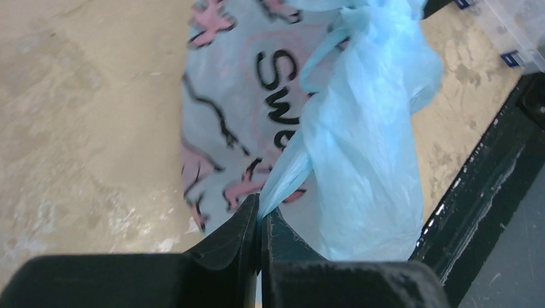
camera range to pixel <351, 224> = 13.5 cm
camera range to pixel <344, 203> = 13.2 cm
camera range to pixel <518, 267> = 41.1 cm
